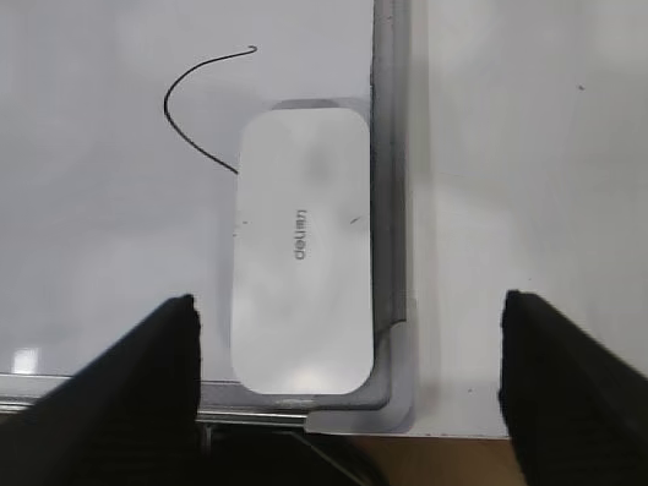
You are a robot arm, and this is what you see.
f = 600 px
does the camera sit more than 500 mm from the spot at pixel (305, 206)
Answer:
no
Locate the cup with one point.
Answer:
not in this picture
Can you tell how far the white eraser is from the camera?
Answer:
~262 mm
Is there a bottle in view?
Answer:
no
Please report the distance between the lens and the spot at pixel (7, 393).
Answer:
~300 mm
